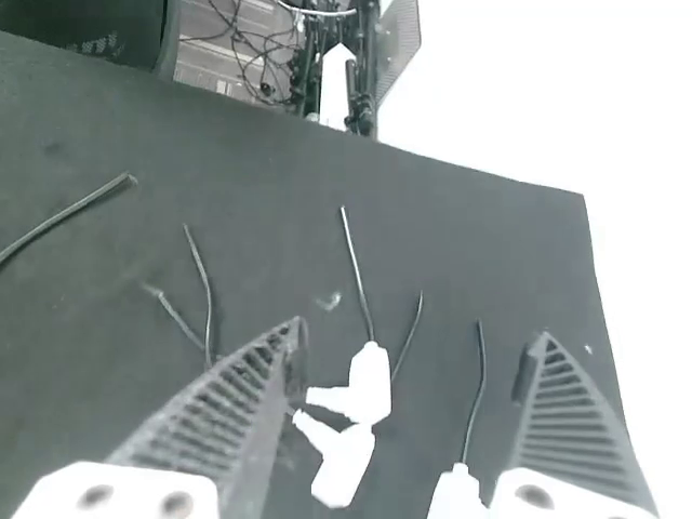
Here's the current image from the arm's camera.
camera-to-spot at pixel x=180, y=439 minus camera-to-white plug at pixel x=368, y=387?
-10.4 in
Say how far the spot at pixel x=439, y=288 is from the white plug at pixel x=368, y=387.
4.9 in
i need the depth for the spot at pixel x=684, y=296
18.3 in
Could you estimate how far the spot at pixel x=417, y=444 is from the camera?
14.8 in
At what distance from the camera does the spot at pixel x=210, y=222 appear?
14.9 in
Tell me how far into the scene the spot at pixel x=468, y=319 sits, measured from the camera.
17.0 in
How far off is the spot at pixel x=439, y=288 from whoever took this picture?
17.0 in
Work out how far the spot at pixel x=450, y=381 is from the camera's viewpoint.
15.9 in
